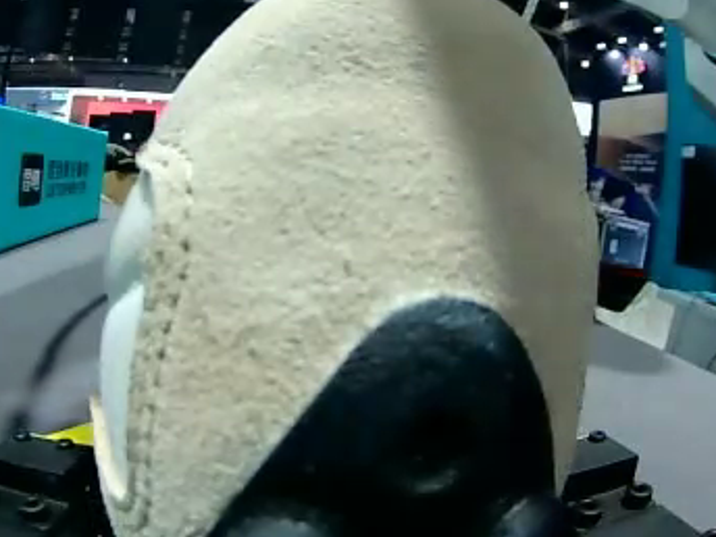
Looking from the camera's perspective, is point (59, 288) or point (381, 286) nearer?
point (381, 286)

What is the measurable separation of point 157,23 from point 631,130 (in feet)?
18.661

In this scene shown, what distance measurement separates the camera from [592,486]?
0.223 ft

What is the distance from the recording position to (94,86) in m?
4.273

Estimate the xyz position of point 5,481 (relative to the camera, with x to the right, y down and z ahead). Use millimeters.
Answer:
(-62, 39, 53)

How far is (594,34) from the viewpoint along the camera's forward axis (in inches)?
178.37

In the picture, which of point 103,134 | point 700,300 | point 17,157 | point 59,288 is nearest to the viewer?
point 59,288

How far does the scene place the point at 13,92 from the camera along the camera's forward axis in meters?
3.957

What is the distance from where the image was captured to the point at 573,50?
480.5cm

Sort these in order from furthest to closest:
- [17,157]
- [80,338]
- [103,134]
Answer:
1. [103,134]
2. [17,157]
3. [80,338]

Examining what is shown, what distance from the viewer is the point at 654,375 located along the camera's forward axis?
0.264 meters

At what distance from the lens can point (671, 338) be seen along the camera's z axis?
36.90 inches

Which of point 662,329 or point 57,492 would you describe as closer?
point 57,492

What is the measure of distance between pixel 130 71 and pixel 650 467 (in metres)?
5.614

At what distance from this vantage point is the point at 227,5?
445.4 centimetres

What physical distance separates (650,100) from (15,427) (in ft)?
17.801

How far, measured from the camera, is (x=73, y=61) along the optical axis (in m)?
4.116

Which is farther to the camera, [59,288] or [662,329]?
[662,329]

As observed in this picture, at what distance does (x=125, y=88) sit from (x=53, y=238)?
5084mm

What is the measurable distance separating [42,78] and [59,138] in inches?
217.11

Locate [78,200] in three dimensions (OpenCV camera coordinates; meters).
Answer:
(-0.379, -0.091, 0.508)

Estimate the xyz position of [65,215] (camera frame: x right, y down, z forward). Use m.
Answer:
(-0.373, -0.067, 0.472)

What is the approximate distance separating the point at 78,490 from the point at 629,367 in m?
0.337
